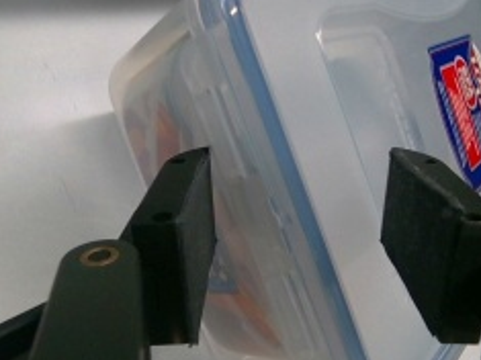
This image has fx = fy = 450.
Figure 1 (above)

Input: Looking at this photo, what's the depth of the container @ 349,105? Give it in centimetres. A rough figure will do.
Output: 12
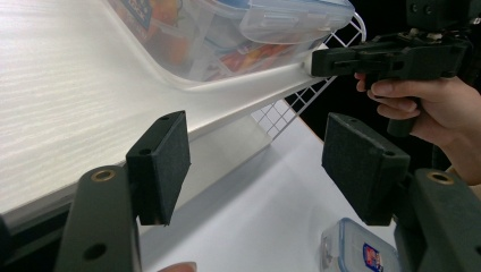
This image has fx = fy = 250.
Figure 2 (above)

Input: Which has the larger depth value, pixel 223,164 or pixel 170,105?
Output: pixel 223,164
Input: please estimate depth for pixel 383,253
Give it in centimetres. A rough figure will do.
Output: 38
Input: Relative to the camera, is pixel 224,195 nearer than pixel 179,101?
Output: No.
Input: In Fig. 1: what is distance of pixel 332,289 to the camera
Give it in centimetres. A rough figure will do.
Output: 10
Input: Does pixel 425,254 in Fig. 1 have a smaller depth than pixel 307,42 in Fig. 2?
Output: Yes.
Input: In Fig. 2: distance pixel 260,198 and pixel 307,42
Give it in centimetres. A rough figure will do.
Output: 25
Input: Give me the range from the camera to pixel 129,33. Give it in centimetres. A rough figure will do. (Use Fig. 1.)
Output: 18
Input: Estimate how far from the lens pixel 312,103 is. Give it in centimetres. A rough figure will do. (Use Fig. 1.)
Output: 11
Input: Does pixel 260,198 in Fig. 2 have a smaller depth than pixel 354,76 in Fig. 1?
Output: No.
